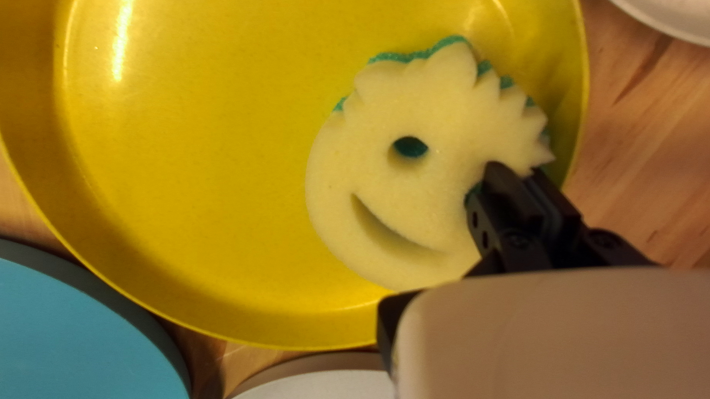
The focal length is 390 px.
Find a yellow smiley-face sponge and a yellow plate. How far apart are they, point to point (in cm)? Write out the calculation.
Yellow smiley-face sponge: pixel (405, 183), depth ≈ 15.1 cm
Yellow plate: pixel (166, 166), depth ≈ 19.8 cm
Gap in the image plane ≈ 11.5 cm
Depth gap = 19.8 − 15.1 = 4.7 cm
Straight-line distance = √(gap in the image plane² + depth gap²) = √(11.5² + 4.7²) = 12.4 cm
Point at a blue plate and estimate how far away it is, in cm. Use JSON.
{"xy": [66, 333], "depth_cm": 26.1}
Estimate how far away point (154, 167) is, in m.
0.198
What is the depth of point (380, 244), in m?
0.164
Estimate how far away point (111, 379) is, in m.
0.285
